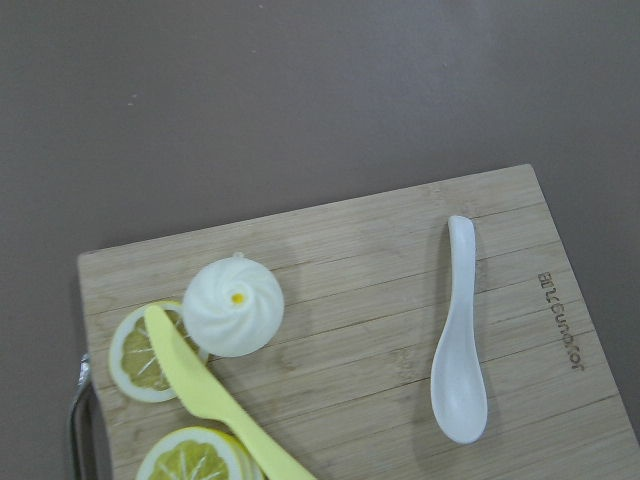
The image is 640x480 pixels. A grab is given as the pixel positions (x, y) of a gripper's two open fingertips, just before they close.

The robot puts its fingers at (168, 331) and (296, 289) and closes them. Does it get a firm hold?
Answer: Yes

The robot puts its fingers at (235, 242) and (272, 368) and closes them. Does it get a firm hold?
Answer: Yes

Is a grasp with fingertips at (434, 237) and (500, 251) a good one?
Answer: No

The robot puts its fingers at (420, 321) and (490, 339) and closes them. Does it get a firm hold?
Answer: Yes

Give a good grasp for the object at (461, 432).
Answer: [[420, 319], [482, 321]]

